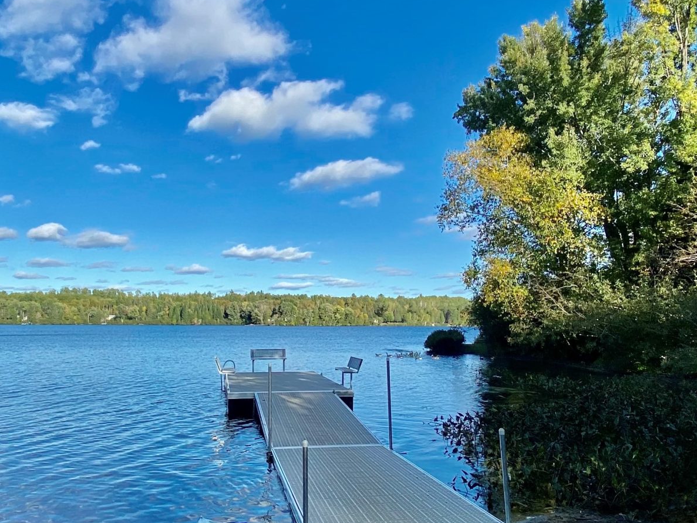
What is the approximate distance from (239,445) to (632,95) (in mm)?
22831

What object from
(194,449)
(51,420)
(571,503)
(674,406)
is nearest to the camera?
(571,503)

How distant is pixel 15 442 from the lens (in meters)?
14.3

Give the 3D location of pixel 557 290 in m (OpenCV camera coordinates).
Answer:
(8.65, 1.35, 26.04)

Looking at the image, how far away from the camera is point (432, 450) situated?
45.0 feet

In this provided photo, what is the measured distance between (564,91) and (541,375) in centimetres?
1470

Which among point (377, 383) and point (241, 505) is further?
point (377, 383)

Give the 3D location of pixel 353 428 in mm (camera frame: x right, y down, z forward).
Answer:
(92, 4020, 14299)

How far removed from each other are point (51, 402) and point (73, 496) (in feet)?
40.2

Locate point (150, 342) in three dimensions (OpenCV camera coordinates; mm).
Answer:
(-22113, 9358, 67144)

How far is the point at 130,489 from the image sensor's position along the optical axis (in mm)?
10774

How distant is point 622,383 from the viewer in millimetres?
15484

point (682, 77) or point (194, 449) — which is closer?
point (194, 449)

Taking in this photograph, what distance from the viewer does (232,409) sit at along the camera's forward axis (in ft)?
64.8

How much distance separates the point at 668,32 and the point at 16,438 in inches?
1094

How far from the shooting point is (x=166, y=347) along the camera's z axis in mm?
58421

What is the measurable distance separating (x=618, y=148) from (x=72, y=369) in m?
29.8

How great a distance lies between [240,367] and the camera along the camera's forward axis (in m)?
36.4

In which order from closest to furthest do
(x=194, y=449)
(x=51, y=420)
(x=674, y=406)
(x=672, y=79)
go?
(x=674, y=406) → (x=194, y=449) → (x=51, y=420) → (x=672, y=79)

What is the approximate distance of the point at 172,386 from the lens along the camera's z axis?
2676 centimetres

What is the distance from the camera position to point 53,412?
62.4 ft

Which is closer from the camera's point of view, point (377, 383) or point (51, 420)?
point (51, 420)

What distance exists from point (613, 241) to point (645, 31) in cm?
865
